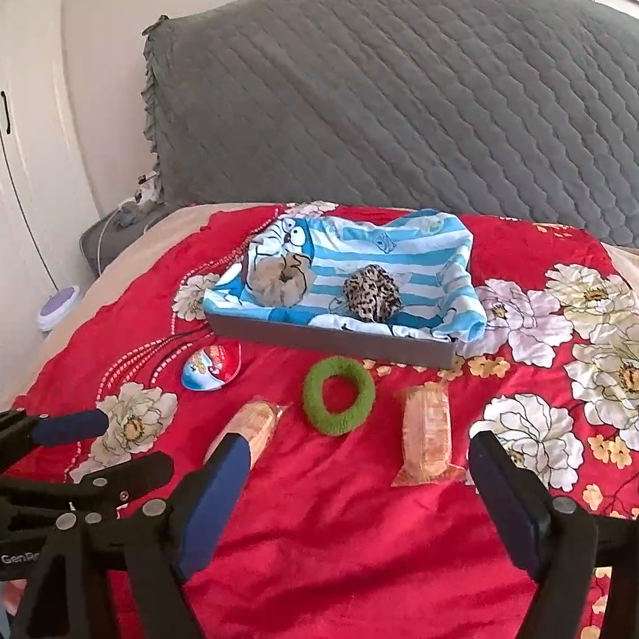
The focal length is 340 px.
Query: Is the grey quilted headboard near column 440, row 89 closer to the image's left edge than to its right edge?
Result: no
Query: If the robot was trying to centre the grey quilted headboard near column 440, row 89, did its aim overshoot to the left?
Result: yes
